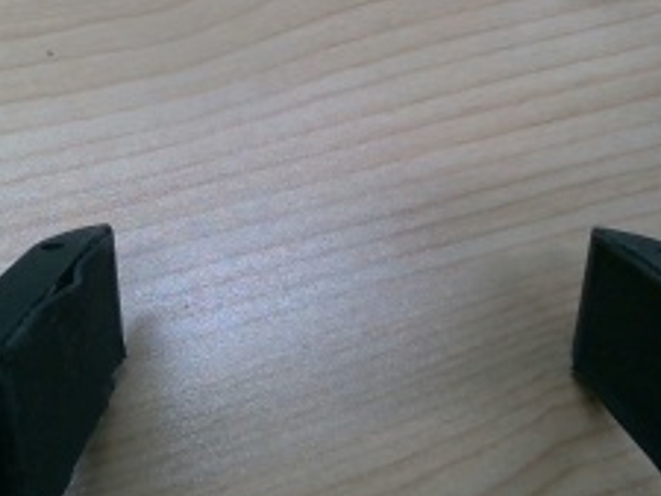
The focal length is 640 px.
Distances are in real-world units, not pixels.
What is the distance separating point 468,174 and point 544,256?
0.068 feet

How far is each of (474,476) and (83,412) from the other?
0.06 meters

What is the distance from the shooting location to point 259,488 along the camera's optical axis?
9.5cm

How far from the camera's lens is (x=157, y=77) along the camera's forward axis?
13.0 cm

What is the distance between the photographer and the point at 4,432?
2.38 inches

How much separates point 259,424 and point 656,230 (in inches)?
3.12

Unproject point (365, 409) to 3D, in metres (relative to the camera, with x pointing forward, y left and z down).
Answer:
(0.101, -0.005, 0.025)

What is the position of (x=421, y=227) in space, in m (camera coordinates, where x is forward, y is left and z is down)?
(0.117, -0.016, -0.004)

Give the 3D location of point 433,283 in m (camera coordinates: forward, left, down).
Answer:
(0.112, -0.018, 0.006)

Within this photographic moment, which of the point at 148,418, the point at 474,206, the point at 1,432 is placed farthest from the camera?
the point at 474,206

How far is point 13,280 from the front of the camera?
0.07 metres

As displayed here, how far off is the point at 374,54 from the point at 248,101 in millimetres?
30

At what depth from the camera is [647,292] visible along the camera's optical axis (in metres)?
0.08

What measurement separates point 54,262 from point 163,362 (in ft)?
0.11

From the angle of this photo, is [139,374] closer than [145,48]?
Yes

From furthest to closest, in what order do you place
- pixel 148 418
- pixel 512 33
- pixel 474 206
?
pixel 512 33 → pixel 474 206 → pixel 148 418

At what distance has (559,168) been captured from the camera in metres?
0.12

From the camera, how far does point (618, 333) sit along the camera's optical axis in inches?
3.30

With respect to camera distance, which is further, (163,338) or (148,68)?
(148,68)

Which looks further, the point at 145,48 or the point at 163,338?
the point at 145,48

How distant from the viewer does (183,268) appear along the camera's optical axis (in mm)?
110

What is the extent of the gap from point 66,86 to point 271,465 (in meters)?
0.09

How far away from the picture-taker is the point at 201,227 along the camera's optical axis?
0.375ft
